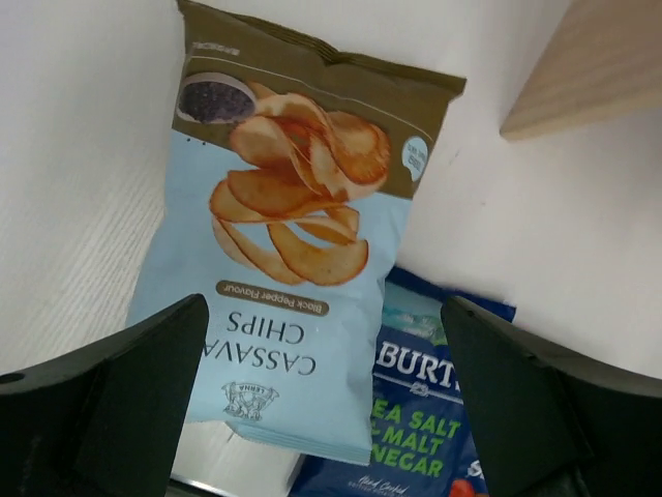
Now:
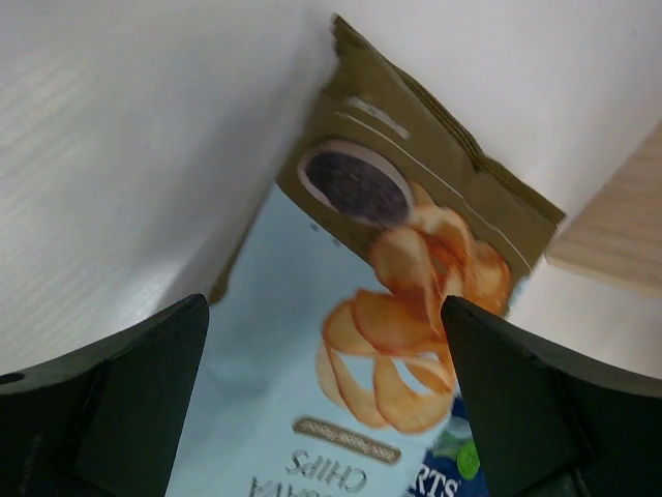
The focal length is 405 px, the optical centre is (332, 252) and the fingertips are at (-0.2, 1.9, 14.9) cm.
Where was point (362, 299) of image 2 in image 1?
[235, 178]
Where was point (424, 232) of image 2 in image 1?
[272, 115]
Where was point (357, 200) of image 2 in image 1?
[211, 109]
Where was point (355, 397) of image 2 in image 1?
[261, 258]
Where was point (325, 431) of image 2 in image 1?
[247, 292]
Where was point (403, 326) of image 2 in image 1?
[282, 193]
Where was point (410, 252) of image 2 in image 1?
[264, 133]
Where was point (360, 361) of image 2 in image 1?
[254, 228]
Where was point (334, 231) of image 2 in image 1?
[199, 136]
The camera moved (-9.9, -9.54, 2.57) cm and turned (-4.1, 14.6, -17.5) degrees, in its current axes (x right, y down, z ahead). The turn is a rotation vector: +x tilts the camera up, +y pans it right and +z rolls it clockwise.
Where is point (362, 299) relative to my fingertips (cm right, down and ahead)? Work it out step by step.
Same point in image 1: (235, 178)
Lens distortion: small
Corrected for the turn = (235, 178) rotated by (4.1, -14.6, 17.5) degrees = (151, 94)
Disparity in x = 151 - 362 = -211 px
Pixels from centre = 151 - 332 = -181 px
Depth = (focal length * move right - pixels from centre * move ahead) / disparity = (405 * (-9.9) - (-181) * 2.57) / (-211) = (-4009.5 - (-465.17)) / (-211) = -3544.33 / (-211) = 16.8 cm
Right of the camera = (x - centre x) * depth / focal length = (362 - 332) * 16.8 / 405 = 1.2 cm
Down from the camera = (y - centre y) * depth / focal length = (299 - 252) * 16.8 / 405 = 1.9 cm
From the fingertips = (right, down, depth) - fingertips = (1.2, 1.9, 16.8) - (-0.2, 1.9, 14.9) = (1.4, 0.0, 1.9) cm
Would closing now pinch that exact spot? maybe
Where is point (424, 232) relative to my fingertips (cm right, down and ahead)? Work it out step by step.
Same point in image 1: (272, 115)
Lens distortion: small
Corrected for the turn = (272, 115) rotated by (4.1, -14.6, 17.5) degrees = (213, 43)
Disparity in x = 213 - 424 = -211 px
Pixels from centre = 213 - 332 = -119 px
Depth = (focal length * move right - pixels from centre * move ahead) / disparity = (405 * (-9.9) - (-119) * 2.57) / (-211) = (-4009.5 - (-305.83)) / (-211) = -3703.67 / (-211) = 17.6 cm
Right of the camera = (x - centre x) * depth / focal length = (424 - 332) * 17.6 / 405 = 4.0 cm
Down from the camera = (y - centre y) * depth / focal length = (232 - 252) * 17.6 / 405 = -0.9 cm
From the fingertips = (right, down, depth) - fingertips = (4.0, -0.9, 17.6) - (-0.2, 1.9, 14.9) = (4.2, -2.8, 2.7) cm
Would closing now pinch that exact spot? no
